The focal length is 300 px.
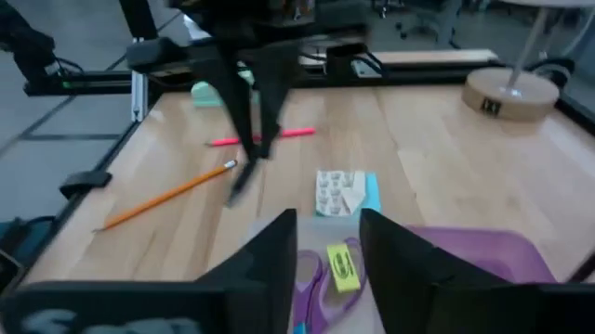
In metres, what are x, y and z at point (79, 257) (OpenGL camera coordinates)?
(-0.231, -0.094, -0.314)

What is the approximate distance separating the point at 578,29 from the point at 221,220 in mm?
4245

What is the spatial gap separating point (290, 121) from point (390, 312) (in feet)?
1.460

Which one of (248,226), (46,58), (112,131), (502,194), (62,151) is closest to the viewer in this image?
(248,226)

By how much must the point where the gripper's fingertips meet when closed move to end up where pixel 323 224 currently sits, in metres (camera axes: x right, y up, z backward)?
(0.016, -0.042, -0.213)

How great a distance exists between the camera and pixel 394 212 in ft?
1.140

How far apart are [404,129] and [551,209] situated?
0.212m

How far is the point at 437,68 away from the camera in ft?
1.998

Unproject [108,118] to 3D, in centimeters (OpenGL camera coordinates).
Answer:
(-135.1, 35.7, -211.2)

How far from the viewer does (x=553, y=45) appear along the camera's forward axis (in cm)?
283.1

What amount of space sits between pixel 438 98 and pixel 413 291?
0.557 metres

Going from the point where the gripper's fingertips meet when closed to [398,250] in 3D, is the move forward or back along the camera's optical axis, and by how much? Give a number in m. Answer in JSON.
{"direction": "back", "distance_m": 0.036}

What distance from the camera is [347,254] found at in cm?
28.1

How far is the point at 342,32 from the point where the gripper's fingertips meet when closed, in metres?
0.140

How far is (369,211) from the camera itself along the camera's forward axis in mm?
103

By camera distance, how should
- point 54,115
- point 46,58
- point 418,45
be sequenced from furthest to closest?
1. point 418,45
2. point 54,115
3. point 46,58

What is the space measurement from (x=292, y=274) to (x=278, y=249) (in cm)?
1.9

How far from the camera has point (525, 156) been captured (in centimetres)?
41.7

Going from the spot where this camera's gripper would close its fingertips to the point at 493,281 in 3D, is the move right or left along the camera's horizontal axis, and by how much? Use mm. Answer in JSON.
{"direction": "right", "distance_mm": 27}

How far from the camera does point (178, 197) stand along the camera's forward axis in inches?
14.87

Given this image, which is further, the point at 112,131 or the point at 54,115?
the point at 54,115

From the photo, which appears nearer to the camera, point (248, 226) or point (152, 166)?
point (248, 226)

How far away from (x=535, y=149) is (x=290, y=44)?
416 mm

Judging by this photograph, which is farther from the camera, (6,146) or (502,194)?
(6,146)

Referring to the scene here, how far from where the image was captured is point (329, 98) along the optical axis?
562 millimetres

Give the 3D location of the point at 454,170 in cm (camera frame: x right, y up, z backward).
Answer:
(20.7, -0.2, -40.0)

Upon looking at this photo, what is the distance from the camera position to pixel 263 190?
382mm
